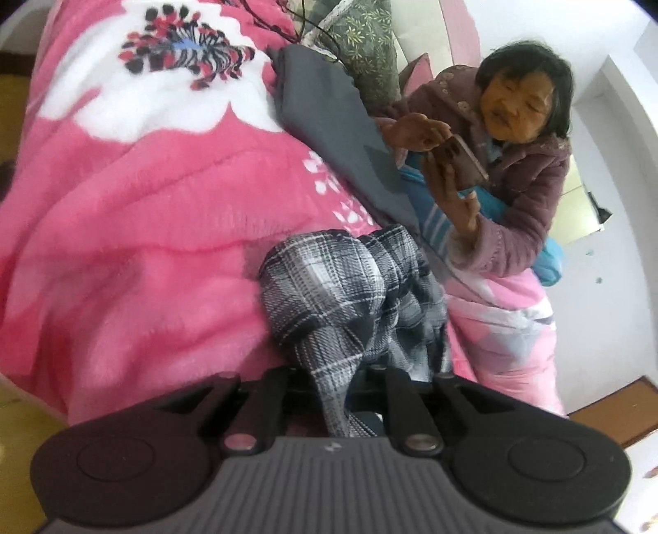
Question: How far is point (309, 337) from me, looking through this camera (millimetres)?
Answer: About 118 millimetres.

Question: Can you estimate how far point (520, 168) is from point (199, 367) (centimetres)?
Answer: About 69.2 centimetres.

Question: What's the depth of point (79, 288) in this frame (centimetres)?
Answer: About 7.5 centimetres.

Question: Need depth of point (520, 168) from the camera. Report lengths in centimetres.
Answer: About 54.8 centimetres.

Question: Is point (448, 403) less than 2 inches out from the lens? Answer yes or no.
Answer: No.

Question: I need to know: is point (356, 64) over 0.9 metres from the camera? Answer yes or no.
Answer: No.

